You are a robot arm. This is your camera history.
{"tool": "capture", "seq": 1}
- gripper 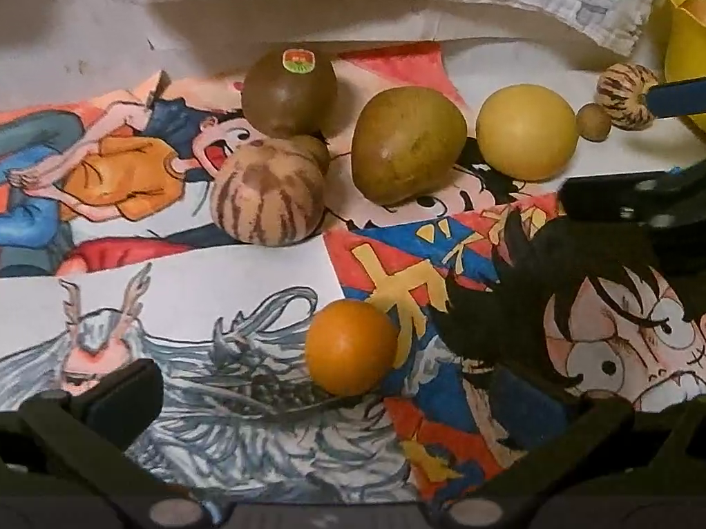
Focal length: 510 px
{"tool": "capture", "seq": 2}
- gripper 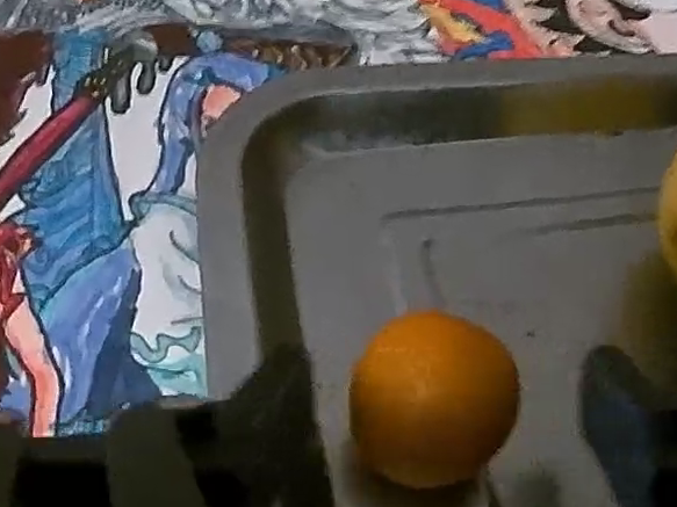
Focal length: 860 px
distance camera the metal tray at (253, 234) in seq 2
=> 0.196 m
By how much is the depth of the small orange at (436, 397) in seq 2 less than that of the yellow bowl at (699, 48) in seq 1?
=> 0.141 m
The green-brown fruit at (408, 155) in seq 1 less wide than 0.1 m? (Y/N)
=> Y
